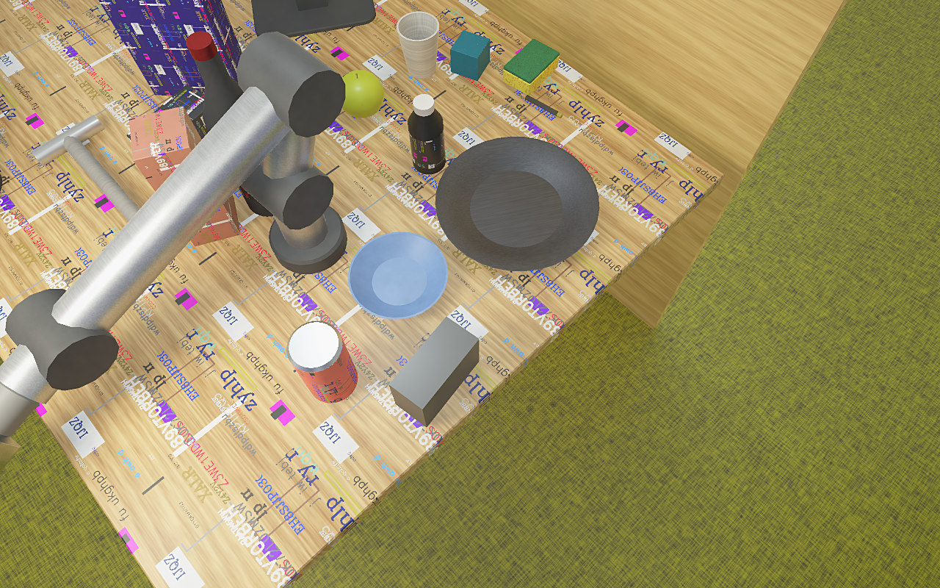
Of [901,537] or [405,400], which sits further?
[901,537]

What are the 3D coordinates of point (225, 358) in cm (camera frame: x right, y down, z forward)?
(-33.4, 8.8, 89.2)

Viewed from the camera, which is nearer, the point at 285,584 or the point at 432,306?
the point at 285,584

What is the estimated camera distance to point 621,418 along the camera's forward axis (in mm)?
1528

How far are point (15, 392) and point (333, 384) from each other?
34.8 cm

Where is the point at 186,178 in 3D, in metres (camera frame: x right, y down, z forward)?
(-0.314, -0.128, 0.725)

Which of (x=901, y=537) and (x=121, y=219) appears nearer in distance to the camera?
(x=121, y=219)

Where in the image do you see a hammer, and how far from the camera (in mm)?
(87, 162), 1019 mm

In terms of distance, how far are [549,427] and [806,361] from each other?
65.5cm

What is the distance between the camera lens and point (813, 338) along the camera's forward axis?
161.8cm

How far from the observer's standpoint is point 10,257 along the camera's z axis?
969 mm

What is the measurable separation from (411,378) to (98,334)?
0.363 m

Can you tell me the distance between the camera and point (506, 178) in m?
1.025

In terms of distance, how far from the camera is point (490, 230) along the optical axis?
98.0cm

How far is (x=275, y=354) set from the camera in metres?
0.894

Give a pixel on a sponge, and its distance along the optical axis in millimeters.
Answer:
(530, 66), 1095 millimeters

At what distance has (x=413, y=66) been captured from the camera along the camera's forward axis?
1103 mm

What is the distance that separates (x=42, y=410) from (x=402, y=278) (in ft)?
1.655

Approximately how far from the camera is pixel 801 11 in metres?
0.833
